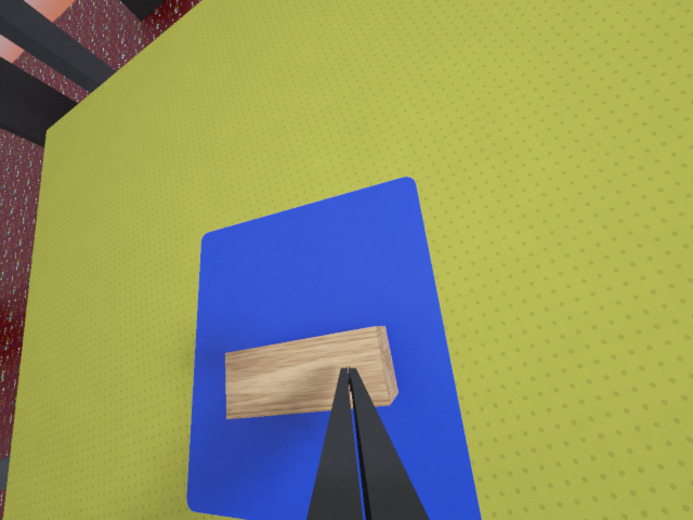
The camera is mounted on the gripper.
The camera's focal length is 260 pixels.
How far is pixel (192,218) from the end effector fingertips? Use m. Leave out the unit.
0.318
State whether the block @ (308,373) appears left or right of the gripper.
left
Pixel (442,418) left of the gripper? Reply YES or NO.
NO
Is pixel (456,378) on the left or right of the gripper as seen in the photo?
right
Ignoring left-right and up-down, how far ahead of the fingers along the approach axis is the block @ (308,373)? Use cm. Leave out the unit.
4.1
